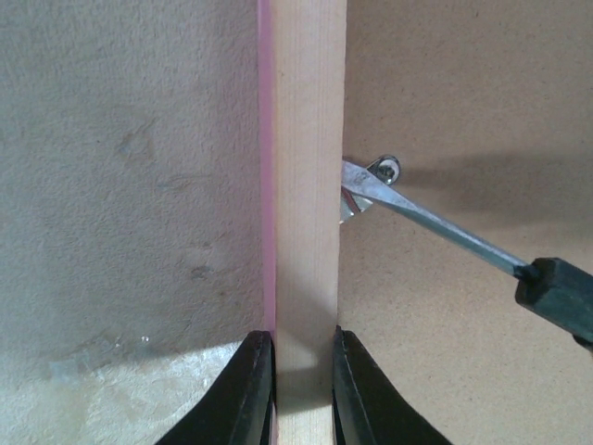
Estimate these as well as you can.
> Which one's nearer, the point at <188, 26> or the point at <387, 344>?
The point at <188, 26>.
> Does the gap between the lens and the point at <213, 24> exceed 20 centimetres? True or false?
False.
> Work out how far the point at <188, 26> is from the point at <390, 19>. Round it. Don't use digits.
Five centimetres.
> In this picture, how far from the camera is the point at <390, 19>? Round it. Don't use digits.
Eight centimetres.
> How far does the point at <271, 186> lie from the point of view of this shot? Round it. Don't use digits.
Eight centimetres.
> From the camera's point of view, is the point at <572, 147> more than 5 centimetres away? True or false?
True.
